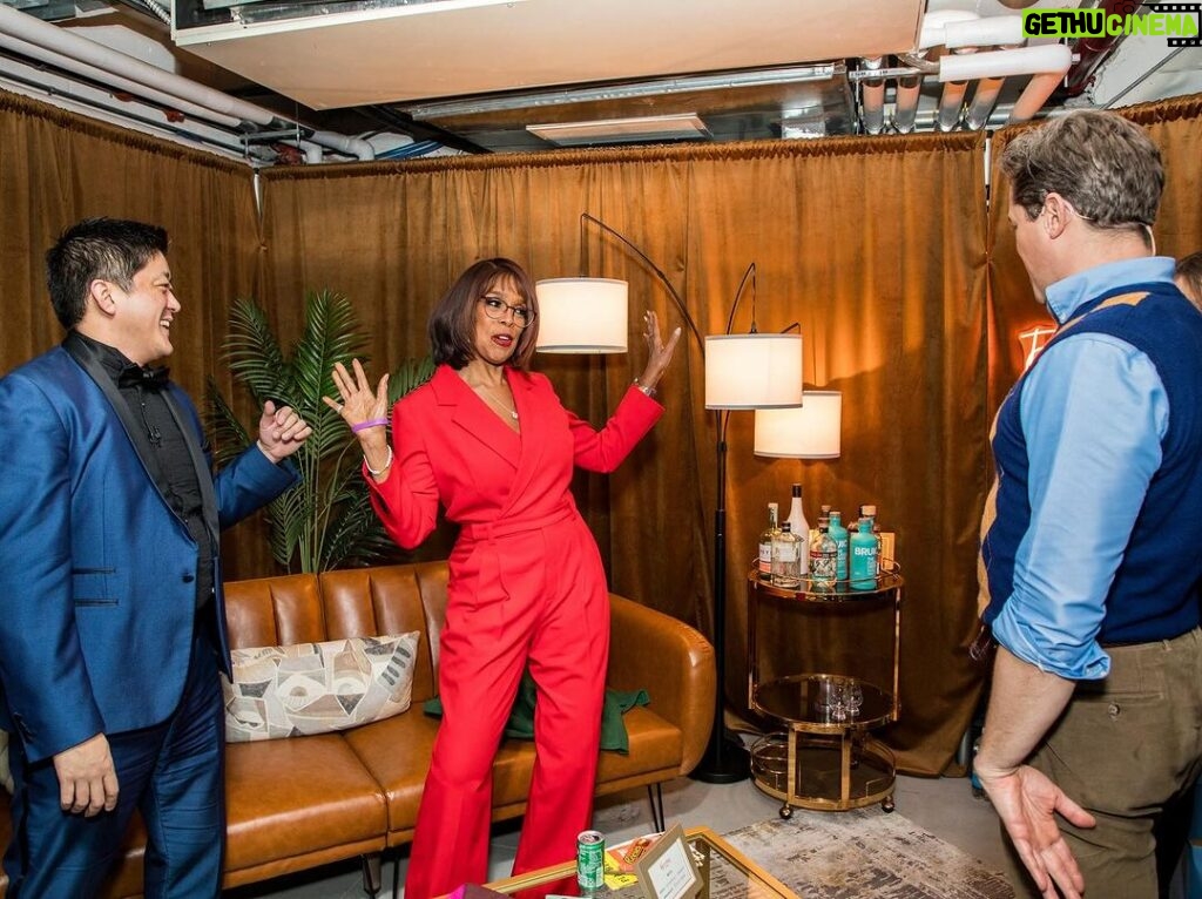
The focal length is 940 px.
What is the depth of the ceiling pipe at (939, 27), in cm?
284.0
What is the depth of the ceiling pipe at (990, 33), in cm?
277.7
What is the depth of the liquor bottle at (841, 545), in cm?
331.1
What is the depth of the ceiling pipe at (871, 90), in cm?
338.7
